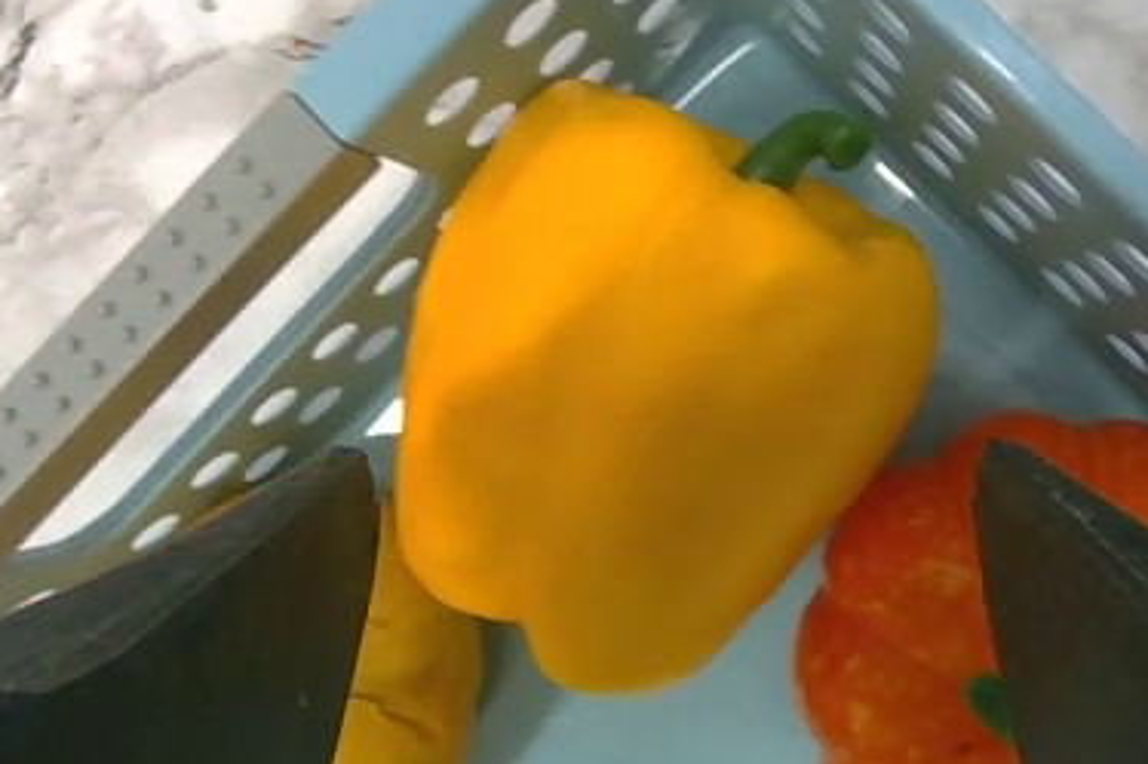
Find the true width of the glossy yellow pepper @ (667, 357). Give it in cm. My estimate is 6.7 centimetres.
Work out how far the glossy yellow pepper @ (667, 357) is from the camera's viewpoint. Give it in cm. 15.5 centimetres, roughly.
